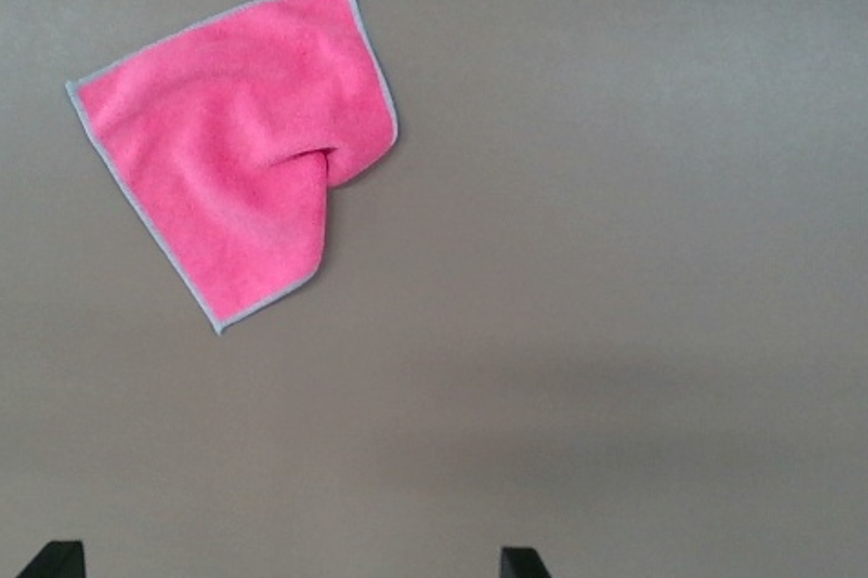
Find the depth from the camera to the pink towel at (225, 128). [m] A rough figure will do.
About 0.56 metres
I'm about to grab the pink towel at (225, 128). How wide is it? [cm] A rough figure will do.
About 22 centimetres
